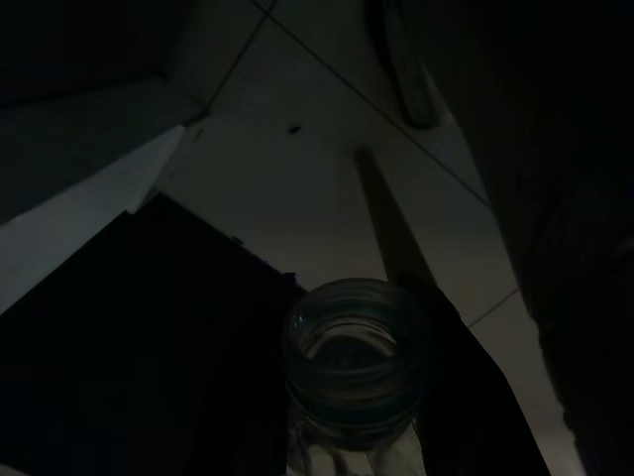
What distance separates the spot at pixel <326, 394> from the camera? Give it in millimeters.
74 mm.

How far away from the viewer does the spot at pixel <334, 171> sit? Give it in millimeters.
605 mm.

Is the spot at pixel <60, 154> or the spot at pixel <221, 118> the nearer one?
The spot at pixel <60, 154>.

How far is the spot at pixel <32, 218> from me, looking through this camera? Give it in millimeters.
255 mm.

Depth estimate for the spot at pixel <398, 374>, please. Give it in millimeters.
74 mm.

Depth estimate for the spot at pixel <315, 416>, please. Give it in millimeters.
77 mm.

